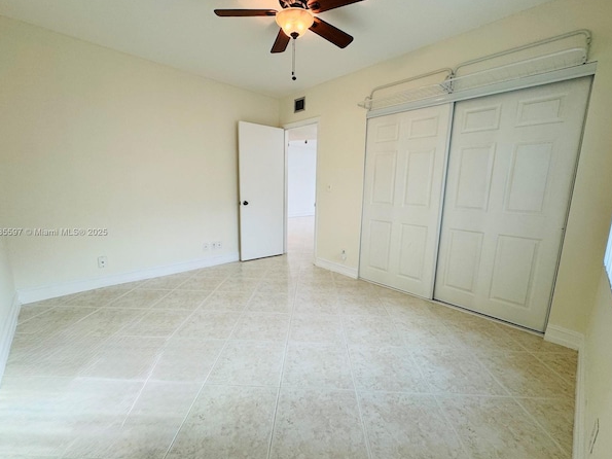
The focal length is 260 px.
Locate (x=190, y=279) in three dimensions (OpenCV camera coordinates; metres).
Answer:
(-1.48, 0.64, 3.28)

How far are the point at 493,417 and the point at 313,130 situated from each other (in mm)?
5066

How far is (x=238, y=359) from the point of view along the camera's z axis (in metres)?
1.78

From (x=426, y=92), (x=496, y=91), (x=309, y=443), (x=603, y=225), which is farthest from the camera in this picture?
(x=426, y=92)

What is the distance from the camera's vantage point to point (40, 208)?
250 cm

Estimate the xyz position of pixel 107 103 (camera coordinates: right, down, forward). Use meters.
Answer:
(-2.15, -1.36, 2.77)

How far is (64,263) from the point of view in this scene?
2677 millimetres

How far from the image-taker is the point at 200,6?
2056 mm

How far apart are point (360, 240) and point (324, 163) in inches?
47.8

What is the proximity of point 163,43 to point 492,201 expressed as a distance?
353 cm

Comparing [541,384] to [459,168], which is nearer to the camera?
[541,384]

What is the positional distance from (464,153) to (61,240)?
13.5 ft

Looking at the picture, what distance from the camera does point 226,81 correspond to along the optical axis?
358cm

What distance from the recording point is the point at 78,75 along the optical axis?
2.59 metres

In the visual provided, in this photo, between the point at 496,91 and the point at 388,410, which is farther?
the point at 496,91

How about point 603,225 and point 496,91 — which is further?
point 496,91

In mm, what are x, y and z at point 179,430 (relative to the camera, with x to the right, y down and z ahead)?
(-630, 1001, 1258)

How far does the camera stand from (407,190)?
112 inches

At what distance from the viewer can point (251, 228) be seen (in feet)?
13.5

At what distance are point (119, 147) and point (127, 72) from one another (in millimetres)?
830

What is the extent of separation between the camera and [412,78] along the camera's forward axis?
2676 millimetres

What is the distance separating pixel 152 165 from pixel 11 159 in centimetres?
116

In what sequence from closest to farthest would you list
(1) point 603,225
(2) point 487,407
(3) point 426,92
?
(2) point 487,407 < (1) point 603,225 < (3) point 426,92
